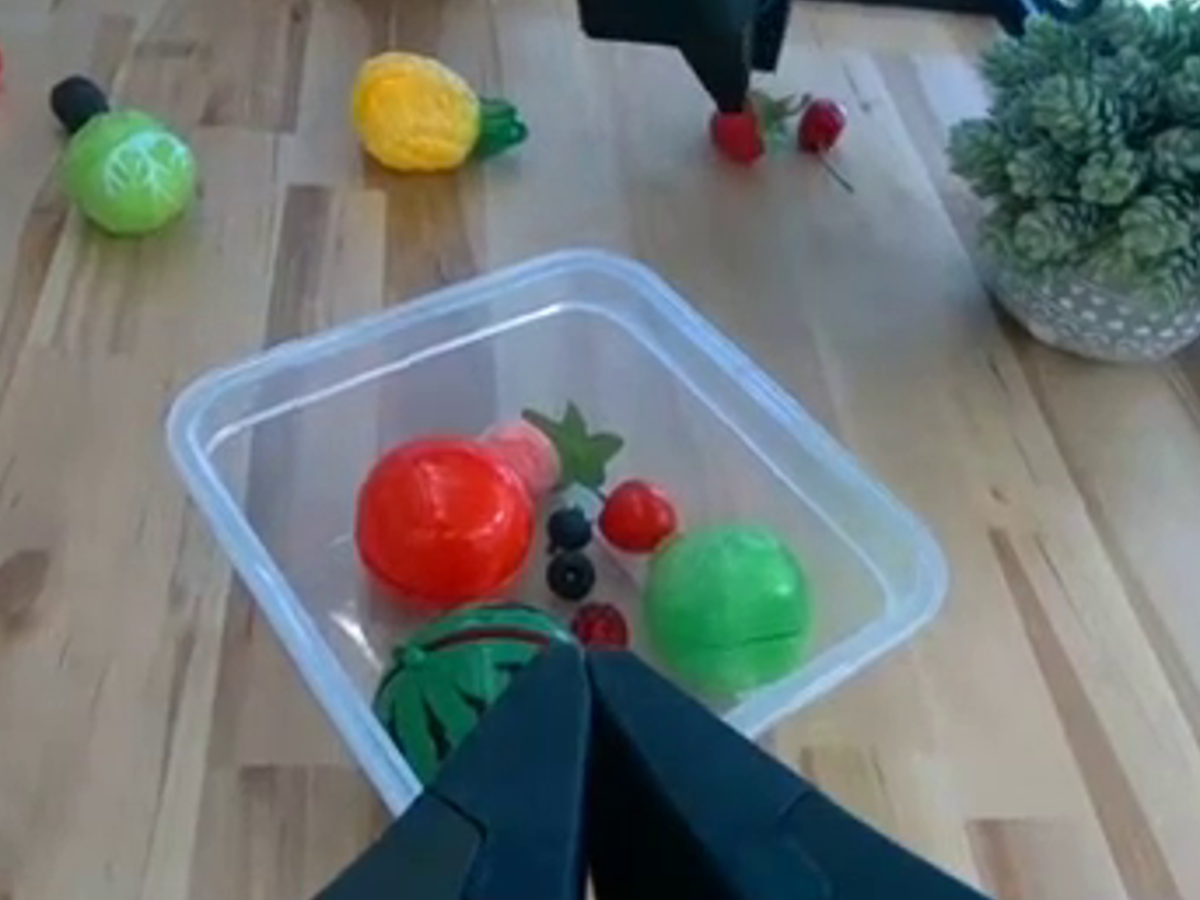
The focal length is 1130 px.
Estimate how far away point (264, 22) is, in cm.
59.3
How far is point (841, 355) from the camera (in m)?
0.473
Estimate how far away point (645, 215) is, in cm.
52.1
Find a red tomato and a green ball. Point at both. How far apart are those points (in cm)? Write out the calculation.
Red tomato: pixel (446, 509), depth ~ 32.8 cm
Green ball: pixel (127, 162), depth ~ 44.1 cm
Difference across the image ~ 18.7 cm
Depth difference = 44.1 - 32.8 = 11.3 cm
Distance = sqrt(difference across the image**2 + depth difference**2) = sqrt(18.7**2 + 11.3**2) = 21.8 cm
